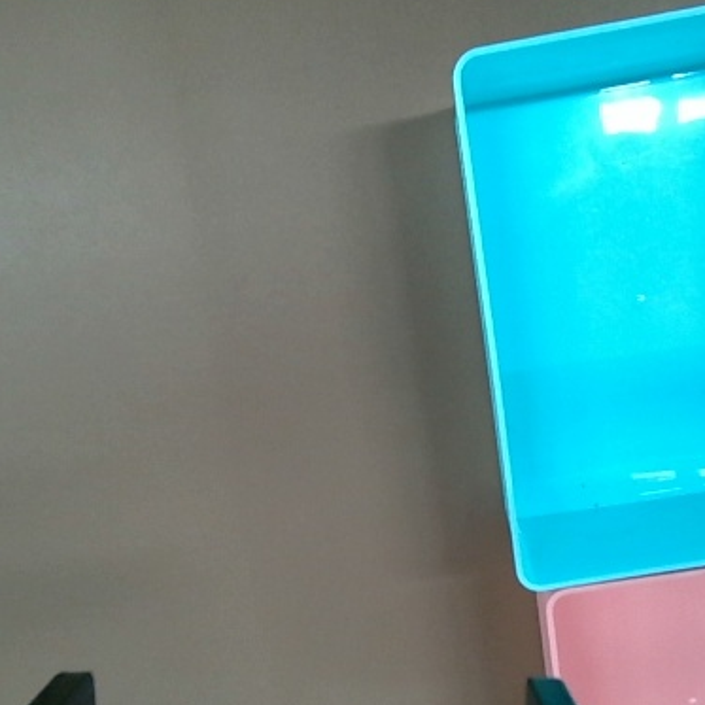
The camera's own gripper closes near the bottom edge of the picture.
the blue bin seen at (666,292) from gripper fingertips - 443 millimeters.
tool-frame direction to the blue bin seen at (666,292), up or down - Up.
